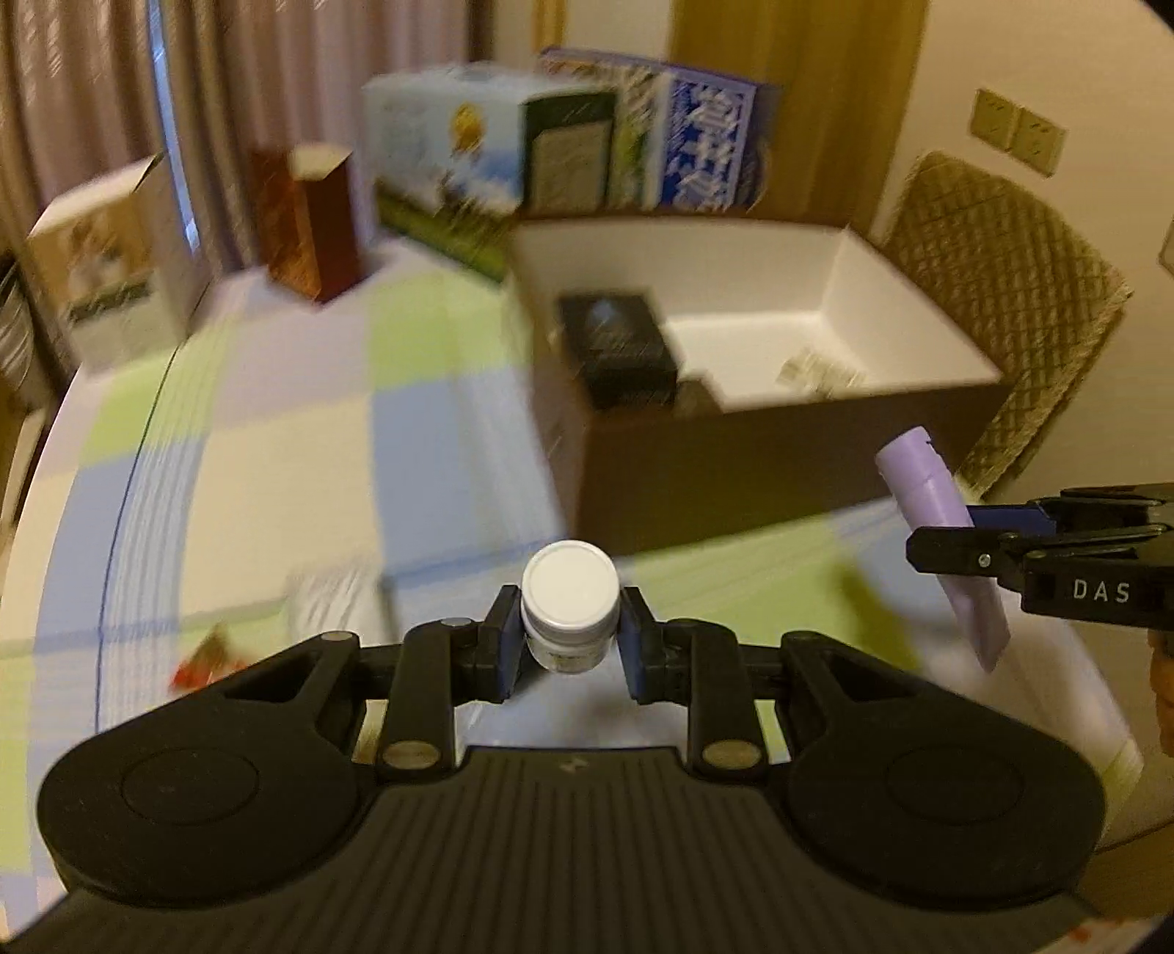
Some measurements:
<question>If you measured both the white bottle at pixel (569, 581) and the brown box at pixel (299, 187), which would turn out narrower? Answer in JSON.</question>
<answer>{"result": "white bottle"}</answer>
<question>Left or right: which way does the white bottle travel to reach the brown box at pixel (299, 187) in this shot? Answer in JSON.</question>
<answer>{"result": "left"}</answer>
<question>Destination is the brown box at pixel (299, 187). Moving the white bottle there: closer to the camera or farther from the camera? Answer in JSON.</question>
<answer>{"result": "farther"}</answer>
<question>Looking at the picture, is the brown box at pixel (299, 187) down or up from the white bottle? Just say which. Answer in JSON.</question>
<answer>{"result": "up"}</answer>
